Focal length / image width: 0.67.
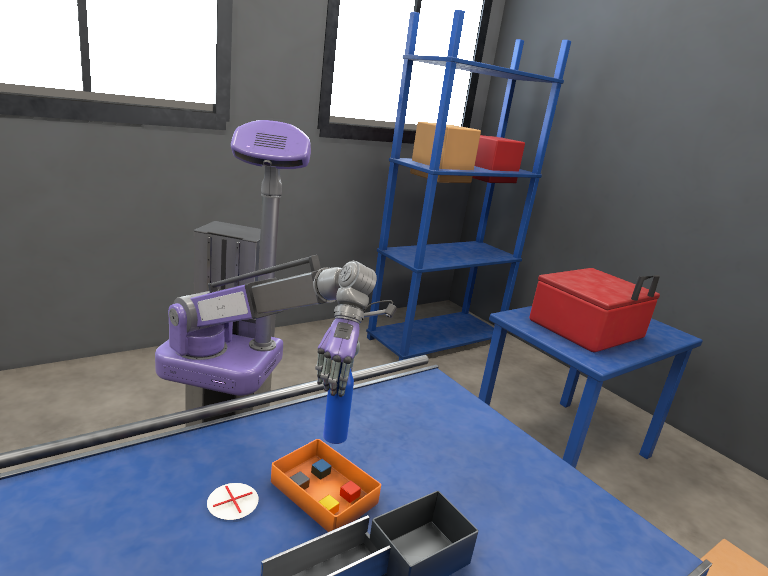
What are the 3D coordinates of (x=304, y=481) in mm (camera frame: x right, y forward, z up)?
(-185, 1214, -449)

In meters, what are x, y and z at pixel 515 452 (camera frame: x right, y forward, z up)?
(0.370, 1.470, -0.463)

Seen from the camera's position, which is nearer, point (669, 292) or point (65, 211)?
point (65, 211)

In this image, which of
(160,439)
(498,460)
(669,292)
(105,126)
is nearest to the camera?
(160,439)

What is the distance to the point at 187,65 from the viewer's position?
2.860m

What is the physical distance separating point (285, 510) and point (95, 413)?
1923mm

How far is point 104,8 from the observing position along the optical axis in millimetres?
2559

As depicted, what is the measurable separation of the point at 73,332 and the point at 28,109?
1.222 meters

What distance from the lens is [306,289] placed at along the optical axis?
3.999 feet

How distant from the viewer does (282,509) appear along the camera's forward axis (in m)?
1.165

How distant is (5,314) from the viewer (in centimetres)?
277.9

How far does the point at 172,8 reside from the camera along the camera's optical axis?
2723mm

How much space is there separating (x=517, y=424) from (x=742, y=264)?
1.504 meters

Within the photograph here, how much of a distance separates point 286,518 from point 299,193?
266.1cm

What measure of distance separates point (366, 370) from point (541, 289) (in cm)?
113.4

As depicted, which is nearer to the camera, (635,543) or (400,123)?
(635,543)

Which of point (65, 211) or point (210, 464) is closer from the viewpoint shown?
point (210, 464)

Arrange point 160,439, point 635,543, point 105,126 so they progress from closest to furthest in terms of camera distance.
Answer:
point 635,543 → point 160,439 → point 105,126

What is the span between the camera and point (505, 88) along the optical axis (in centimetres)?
401.3

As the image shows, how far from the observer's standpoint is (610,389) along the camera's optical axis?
3.557m

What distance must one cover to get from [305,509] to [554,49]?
355.0 cm

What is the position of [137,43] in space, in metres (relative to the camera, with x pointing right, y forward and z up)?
(-1.269, 2.690, 1.259)

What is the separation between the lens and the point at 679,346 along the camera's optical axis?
2517mm
